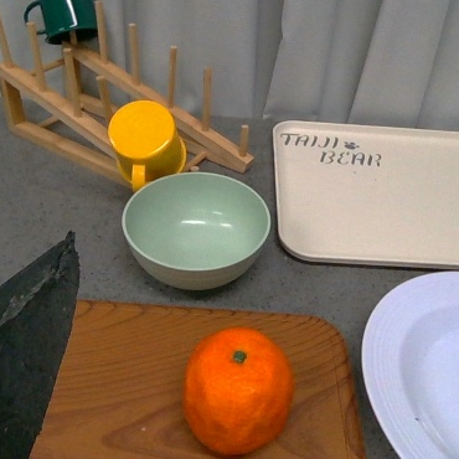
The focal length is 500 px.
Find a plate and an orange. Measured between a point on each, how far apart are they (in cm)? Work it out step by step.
Plate: at (448, 372), depth: about 39.8 cm
Orange: at (238, 391), depth: about 29.9 cm
Offset across the image: about 17.3 cm
Depth offset = 39.8 - 29.9 = 9.9 cm
Total distance = sqrt(offset across the image^2 + depth offset^2) = sqrt(17.3^2 + 9.9^2) = 19.9 cm
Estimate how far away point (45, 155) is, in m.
0.638
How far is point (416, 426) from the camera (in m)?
0.335
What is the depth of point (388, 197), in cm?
60.3
